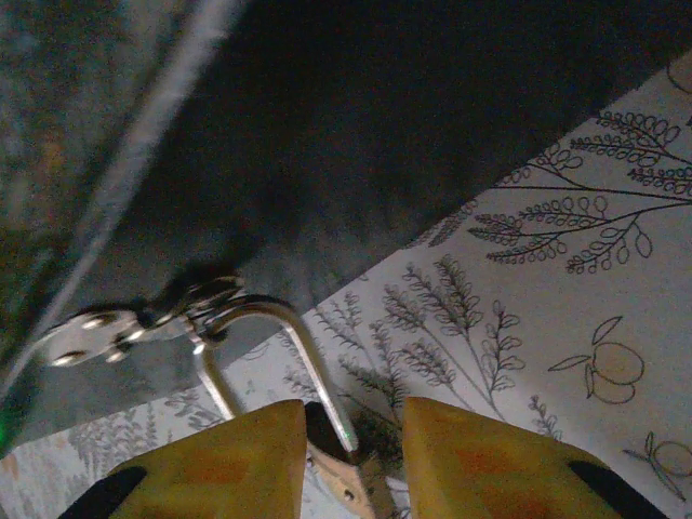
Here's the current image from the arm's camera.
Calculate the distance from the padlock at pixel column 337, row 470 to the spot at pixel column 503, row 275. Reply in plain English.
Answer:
Somewhere around 0.072m.
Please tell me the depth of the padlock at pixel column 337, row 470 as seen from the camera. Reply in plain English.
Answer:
It's about 0.121m away.
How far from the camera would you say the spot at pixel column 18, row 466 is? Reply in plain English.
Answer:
0.401m, roughly.
